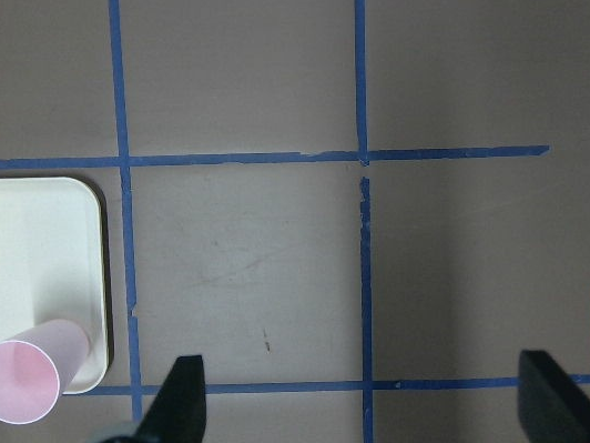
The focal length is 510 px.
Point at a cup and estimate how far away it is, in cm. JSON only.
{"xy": [23, 371], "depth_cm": 49.6}
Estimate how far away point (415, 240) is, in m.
0.523
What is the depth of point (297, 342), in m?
0.533
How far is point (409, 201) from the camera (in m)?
0.520
